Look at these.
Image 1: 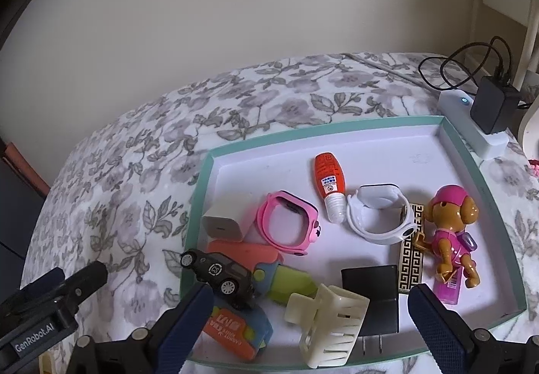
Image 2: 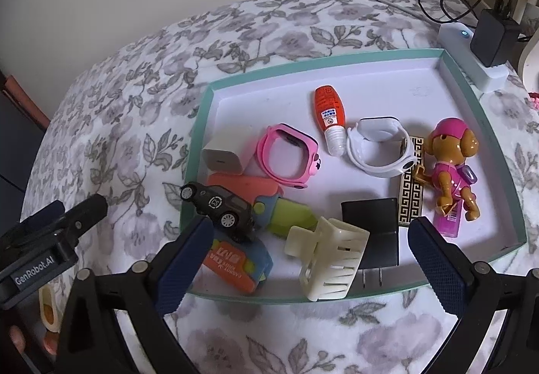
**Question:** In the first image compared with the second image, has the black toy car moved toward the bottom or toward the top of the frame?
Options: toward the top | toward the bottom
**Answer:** toward the bottom

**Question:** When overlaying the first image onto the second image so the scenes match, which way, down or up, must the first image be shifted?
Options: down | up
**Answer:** up

